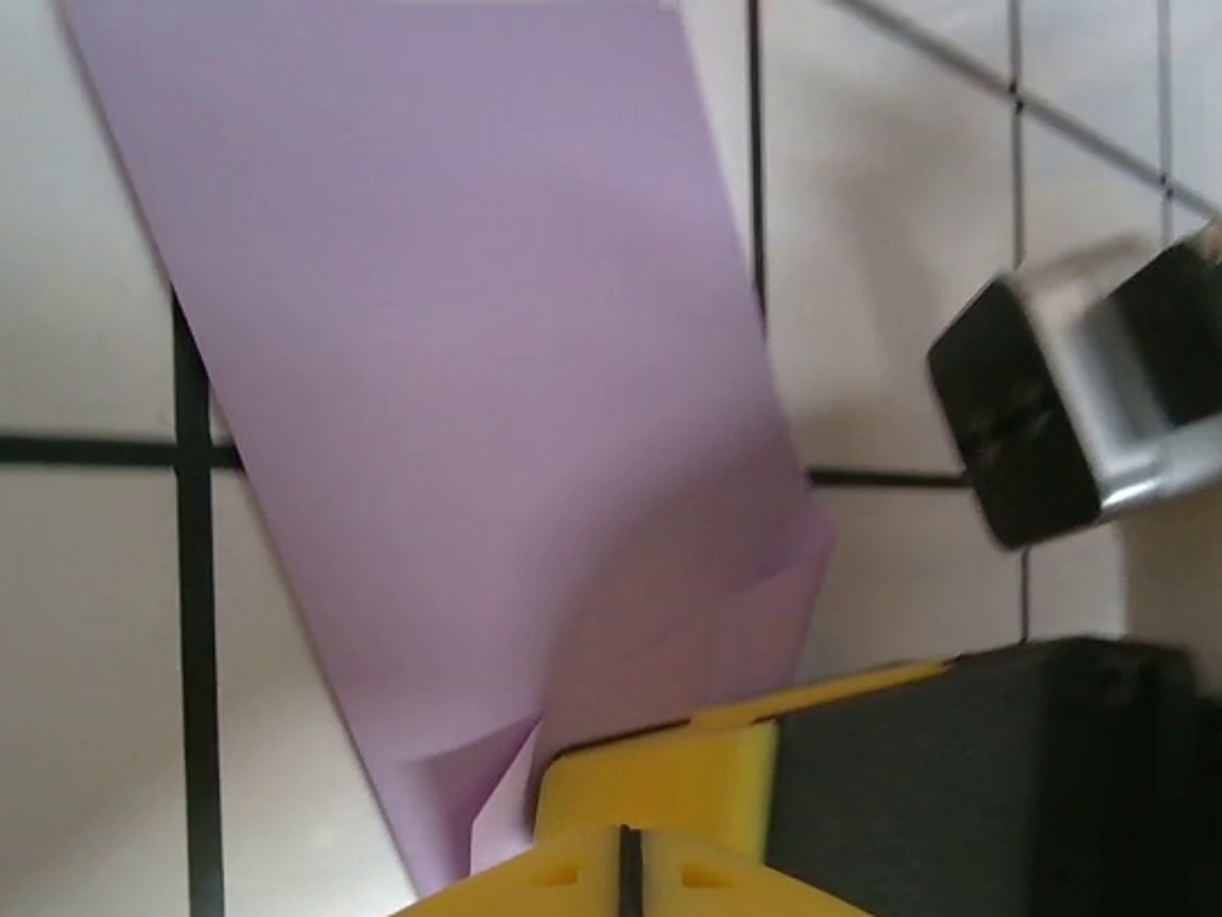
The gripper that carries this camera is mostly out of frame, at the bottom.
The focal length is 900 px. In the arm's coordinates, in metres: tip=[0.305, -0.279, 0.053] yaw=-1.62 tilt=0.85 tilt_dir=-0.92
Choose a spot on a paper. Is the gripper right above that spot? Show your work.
Paper: at (444, 227)
Going straight down, the gripper lands at: (435, 802)
Error right in the image ≈ -0.001 m
Error up in the image ≈ 0.081 m
Image right, in the arm's axes = (cos(yaw), sin(yaw)) = (cos(-1.62), sin(-1.62)) = (-0.049, -0.999)
Image up, in the arm's axes = (-sin(yaw), cos(yaw)) = (0.999, -0.049)
Move = error right × image right + error up × image up = -0.001 × (-0.049, -0.999) + 0.081 × (0.999, -0.049) = (0.081, -0.003) m
Goal = tip + move = (0.305, -0.279) + (0.081, -0.003) = (0.386, -0.282) m
Distance to move = √(0.081² + (-0.003)²) = 0.081 m
Lined up (within 0.02 m)? 0.081 ≥ 0.02, so no
